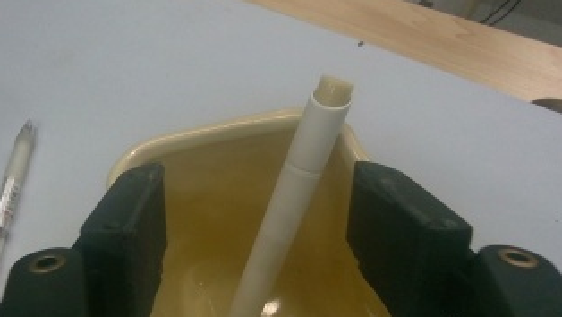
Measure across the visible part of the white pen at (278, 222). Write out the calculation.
Actual span: about 1.3 cm
Edges: (263, 216), (298, 230)
Span in the image = sqrt((298 - 263)^2 + (230 - 216)^2) = 38 px
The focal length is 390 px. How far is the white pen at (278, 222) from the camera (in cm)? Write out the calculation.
Depth = focal length * actual span / span in the image = 390 * 1.3 / 38 = 13.3 cm
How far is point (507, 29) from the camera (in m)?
1.291
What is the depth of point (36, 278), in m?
0.068
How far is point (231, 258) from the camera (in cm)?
19.1
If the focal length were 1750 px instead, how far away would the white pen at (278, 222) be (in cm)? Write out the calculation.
Depth = focal length * actual span / span in the image = 1750 * 1.3 / 38 = 59.9 cm
